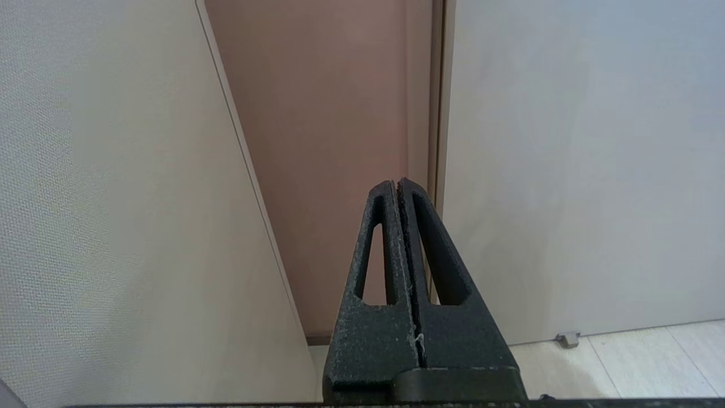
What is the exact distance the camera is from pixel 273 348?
55.0 centimetres

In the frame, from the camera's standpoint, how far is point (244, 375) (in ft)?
1.412

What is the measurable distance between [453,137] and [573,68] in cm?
17.9

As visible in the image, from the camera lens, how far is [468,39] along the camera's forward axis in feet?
1.534

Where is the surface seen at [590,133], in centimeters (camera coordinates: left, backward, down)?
(-34.0, -54.8, -11.4)

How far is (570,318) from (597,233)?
0.253 meters

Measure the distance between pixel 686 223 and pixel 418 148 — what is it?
0.515 meters

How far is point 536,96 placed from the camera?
0.513 meters

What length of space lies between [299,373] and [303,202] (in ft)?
1.046

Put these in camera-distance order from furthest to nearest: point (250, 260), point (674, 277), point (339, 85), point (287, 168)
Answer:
1. point (674, 277)
2. point (287, 168)
3. point (339, 85)
4. point (250, 260)

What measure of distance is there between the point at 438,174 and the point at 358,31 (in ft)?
0.803

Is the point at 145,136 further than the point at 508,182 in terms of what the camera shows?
No

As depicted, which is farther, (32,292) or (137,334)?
(137,334)

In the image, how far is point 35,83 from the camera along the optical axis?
0.192 m

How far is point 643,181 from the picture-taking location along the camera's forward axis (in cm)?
60.2

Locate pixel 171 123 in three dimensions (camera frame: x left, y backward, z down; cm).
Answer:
(16.7, -31.9, -7.5)

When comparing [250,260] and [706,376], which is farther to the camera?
[706,376]

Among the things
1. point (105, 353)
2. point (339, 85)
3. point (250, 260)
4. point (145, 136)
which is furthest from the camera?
point (339, 85)

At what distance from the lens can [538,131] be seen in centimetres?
54.5

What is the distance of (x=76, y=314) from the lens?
0.205 m

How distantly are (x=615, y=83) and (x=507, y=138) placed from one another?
156 millimetres

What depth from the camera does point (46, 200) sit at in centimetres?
19.2

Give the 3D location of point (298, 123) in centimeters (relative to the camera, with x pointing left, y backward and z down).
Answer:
(10.4, -59.6, -13.8)
